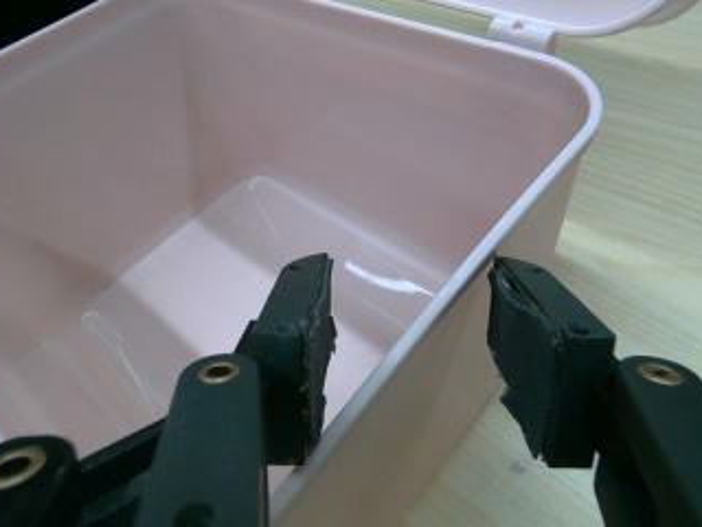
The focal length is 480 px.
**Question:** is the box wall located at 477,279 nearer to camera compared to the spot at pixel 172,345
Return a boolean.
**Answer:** true

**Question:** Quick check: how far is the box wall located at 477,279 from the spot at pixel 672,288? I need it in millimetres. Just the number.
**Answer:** 180

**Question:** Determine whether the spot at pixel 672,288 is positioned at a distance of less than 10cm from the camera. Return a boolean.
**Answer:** false

